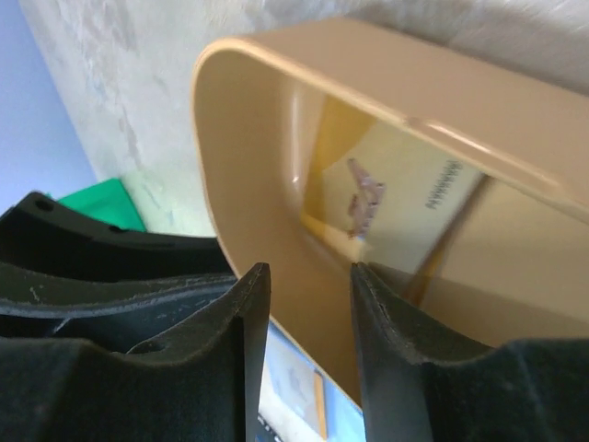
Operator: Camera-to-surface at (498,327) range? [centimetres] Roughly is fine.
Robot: 11 cm
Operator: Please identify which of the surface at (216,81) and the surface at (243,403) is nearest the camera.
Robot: the surface at (243,403)
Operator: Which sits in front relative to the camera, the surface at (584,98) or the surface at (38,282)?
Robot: the surface at (584,98)
